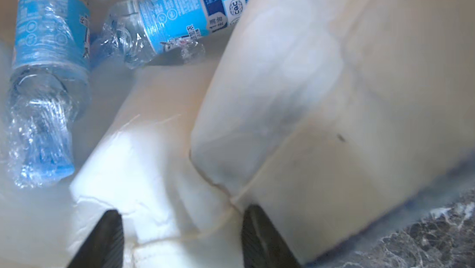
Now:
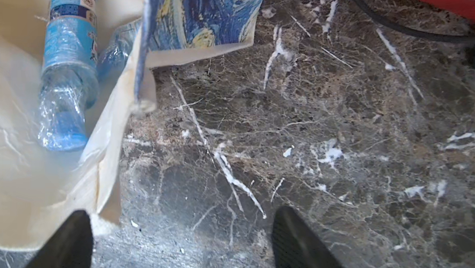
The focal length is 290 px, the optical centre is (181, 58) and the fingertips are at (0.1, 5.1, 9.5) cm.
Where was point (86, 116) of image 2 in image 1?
[74, 134]
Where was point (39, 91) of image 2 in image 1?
[8, 99]
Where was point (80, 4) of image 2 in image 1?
out of view
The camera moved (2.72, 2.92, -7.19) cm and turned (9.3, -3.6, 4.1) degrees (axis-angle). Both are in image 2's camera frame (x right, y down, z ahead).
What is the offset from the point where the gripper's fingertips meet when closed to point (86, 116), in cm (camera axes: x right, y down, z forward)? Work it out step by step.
Match in image 1: (74, 134)
Lens distortion: small
Without the rotation = (74, 134) rotated by (-9.3, 3.6, -4.1) degrees = (96, 192)
Parallax in y = 192 - 116 = 76 px
Pixels from centre = 192 - 58 = 134 px
Depth = (focal length * move down - pixels from centre * move ahead) / parallax = (290 * 2.92 - 134 * (-7.19)) / 76 = (846.8 - (-963.46)) / 76 = 1810.26 / 76 = 23.8 cm
Right of the camera ≈ -7.8 cm
Down from the camera ≈ 4.4 cm
From the fingertips = (right, down, depth) - fingertips = (-7.8, 4.4, 23.8) - (0.1, 5.1, 9.5) = (-7.9, -0.7, 14.3) cm
Is that point where the fingertips would close? no
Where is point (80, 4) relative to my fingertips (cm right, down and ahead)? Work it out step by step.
Match in image 1: out of view, so can't triangulate
Estimated depth ≈ 28.1 cm
Right of the camera ≈ -9.7 cm
Down from the camera ≈ -4.9 cm
From the fingertips = (right, down, depth) - fingertips = (-9.7, -4.9, 28.1) - (0.1, 5.1, 9.5) = (-9.8, -10.0, 18.6) cm
Is that point where the fingertips would close? no
